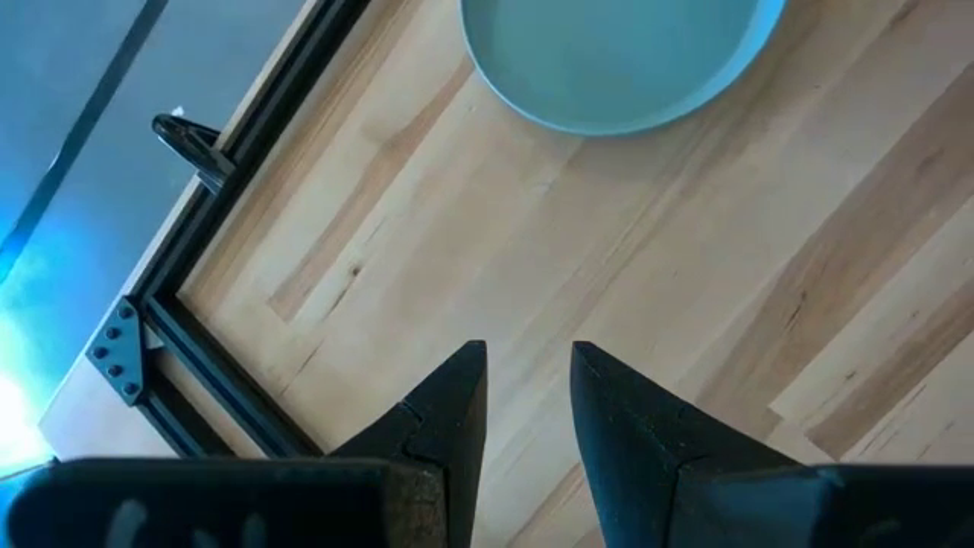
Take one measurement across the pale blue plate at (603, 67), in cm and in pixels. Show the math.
Actual size ≈ 15.3 cm
Edges: (478, 67), (744, 67)
Apparent size = 744 - 478 = 266 px
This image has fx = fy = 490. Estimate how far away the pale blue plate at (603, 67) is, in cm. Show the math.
Depth = focal length × actual size / apparent size = 490 × 15.3 / 266 = 28.2 cm
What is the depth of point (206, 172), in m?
0.348
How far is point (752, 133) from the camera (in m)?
0.281
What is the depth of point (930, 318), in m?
0.257
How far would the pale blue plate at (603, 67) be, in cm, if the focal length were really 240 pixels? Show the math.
Depth = focal length × actual size / apparent size = 240 × 15.3 / 266 = 13.8 cm
